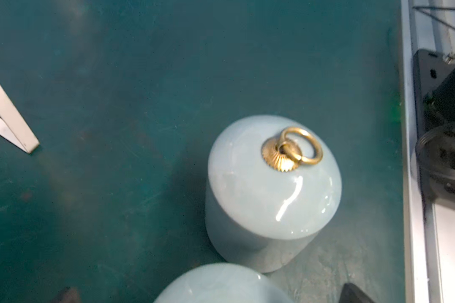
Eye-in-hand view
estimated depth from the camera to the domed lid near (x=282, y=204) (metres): 0.135
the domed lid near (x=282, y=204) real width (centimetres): 6.7
